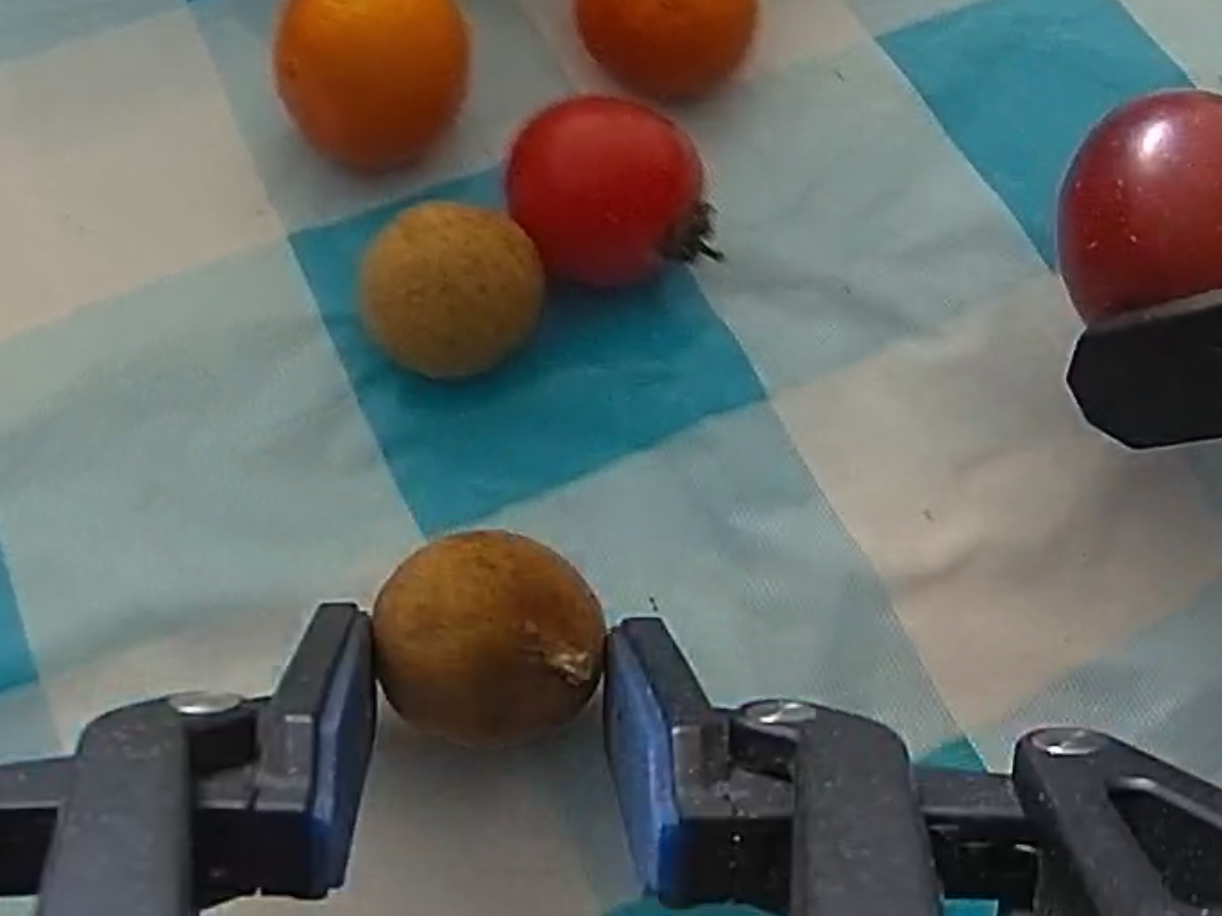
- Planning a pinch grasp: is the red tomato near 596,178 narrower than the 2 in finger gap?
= yes
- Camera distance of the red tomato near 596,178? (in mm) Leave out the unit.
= 188
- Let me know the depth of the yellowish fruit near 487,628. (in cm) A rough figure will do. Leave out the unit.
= 14
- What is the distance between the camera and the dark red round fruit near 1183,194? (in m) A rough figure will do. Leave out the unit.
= 0.16
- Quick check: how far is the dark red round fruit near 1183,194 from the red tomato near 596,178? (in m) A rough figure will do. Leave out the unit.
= 0.08
